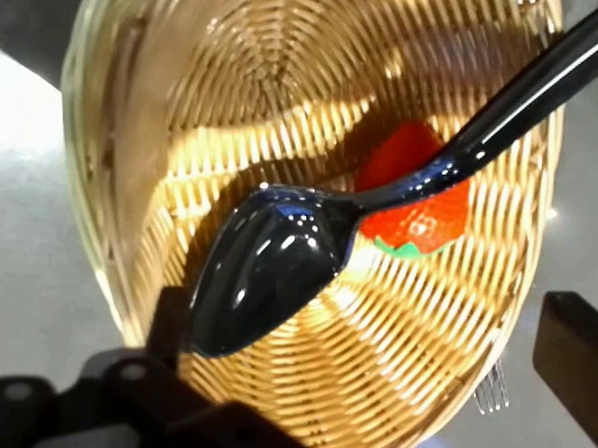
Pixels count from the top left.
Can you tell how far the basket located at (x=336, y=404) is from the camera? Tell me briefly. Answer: Its depth is about 30.0 centimetres.
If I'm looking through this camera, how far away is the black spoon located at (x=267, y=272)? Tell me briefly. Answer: About 24.4 centimetres.
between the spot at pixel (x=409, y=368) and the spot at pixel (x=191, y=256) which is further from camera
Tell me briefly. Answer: The spot at pixel (x=409, y=368) is the farther one.
